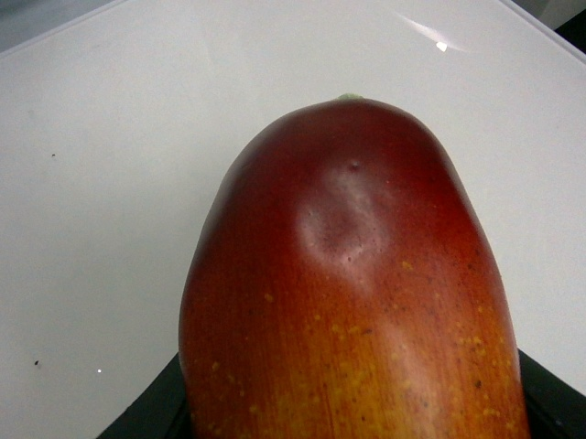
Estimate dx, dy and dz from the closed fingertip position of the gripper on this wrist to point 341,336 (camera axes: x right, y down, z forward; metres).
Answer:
(-0.002, -0.005, -0.041)

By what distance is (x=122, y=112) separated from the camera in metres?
0.167

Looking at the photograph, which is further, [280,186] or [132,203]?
[132,203]

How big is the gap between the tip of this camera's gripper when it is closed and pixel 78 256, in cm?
10.5

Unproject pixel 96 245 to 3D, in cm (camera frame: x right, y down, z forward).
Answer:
(-8.0, 0.7, 14.4)

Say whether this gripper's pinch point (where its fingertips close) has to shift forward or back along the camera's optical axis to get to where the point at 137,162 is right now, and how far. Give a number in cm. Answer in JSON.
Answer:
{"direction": "forward", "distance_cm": 5.7}

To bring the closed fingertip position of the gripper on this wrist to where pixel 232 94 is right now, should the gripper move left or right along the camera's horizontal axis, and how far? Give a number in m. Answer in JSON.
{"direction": "left", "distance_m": 0.040}

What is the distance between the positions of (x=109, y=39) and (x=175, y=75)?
4.0 centimetres

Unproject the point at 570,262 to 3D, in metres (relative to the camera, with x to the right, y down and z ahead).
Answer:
(0.102, 0.013, 0.137)

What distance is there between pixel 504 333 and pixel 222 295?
0.162ft

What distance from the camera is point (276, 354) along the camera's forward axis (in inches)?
2.31

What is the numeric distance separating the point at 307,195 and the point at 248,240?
0.013m

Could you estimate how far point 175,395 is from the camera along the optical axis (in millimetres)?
67

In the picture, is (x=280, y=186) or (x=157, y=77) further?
(x=157, y=77)

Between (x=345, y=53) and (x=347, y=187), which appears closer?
(x=347, y=187)

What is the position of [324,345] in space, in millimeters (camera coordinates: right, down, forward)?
(4, 19, 58)

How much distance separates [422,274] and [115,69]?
176 mm

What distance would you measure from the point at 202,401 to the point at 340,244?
0.115 ft

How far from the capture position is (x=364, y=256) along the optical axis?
6.2 centimetres

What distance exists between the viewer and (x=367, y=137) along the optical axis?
73mm

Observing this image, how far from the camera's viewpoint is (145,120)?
16.4 centimetres

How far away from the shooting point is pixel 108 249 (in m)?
0.143

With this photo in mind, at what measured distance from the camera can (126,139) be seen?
16.2 centimetres

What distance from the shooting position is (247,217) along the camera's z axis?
0.068 m

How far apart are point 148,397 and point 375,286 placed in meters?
0.047
